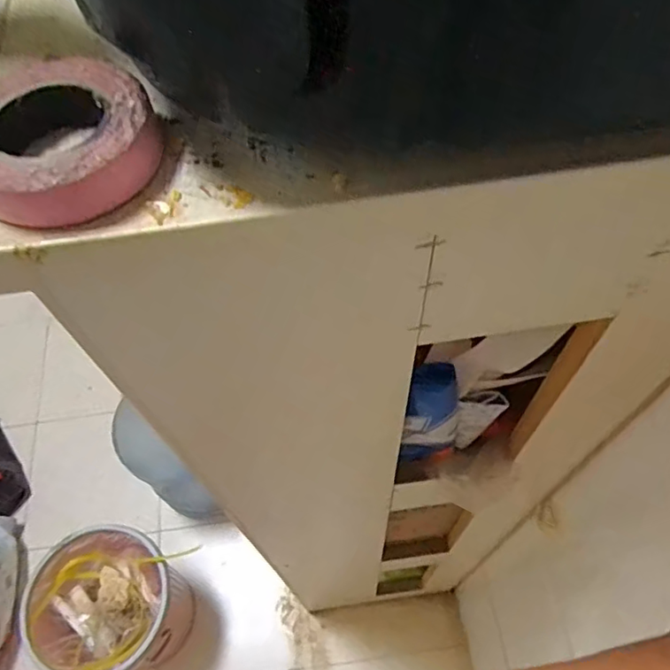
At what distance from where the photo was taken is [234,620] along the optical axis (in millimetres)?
1262

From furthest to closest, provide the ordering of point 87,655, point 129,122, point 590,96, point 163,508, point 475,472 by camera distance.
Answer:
point 163,508 → point 87,655 → point 475,472 → point 590,96 → point 129,122

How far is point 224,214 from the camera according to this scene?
16.9 centimetres

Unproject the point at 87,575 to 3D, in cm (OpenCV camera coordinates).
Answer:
(-43.0, 41.8, 98.4)

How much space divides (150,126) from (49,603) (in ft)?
3.322

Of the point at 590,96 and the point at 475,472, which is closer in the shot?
the point at 590,96

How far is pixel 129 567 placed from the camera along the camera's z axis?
0.983 meters

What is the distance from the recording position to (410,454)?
1.453 ft

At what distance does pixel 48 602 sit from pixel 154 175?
3.287 feet

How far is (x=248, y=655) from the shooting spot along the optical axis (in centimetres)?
127.8

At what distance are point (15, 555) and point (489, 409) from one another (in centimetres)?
114.9

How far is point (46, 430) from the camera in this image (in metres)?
1.407

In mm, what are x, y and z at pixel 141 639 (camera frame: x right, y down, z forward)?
(-305, 478, 889)

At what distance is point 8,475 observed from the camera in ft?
4.060

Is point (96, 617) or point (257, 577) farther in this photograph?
point (257, 577)

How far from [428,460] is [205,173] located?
1.095 feet

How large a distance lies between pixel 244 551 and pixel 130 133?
1200mm

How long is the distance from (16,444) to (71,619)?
0.543 meters

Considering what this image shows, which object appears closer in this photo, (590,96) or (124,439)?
(590,96)

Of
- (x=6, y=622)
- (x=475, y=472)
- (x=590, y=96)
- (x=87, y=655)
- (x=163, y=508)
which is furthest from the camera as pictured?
(x=163, y=508)

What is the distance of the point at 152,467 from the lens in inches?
40.79

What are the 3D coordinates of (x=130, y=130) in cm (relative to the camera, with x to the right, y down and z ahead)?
(-5.9, -5.9, 16.8)

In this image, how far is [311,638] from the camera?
112.1 centimetres
